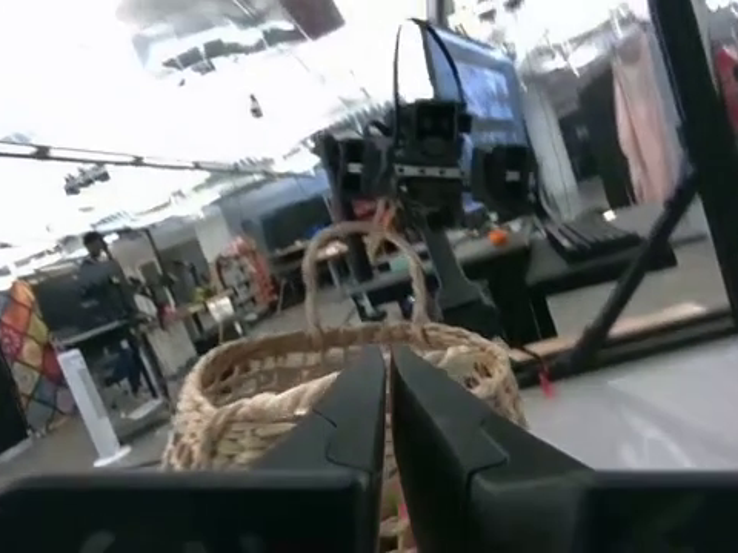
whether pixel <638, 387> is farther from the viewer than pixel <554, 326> No
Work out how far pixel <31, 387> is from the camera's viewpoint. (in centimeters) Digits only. 429.0
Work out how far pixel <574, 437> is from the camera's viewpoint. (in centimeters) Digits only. 55.4
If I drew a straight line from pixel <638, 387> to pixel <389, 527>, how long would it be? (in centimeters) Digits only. 45.5
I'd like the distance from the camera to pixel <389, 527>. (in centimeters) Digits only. 27.8
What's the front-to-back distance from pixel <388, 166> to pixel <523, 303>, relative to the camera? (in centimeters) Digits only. 60.1
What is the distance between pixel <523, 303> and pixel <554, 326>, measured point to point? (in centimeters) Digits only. 9.0
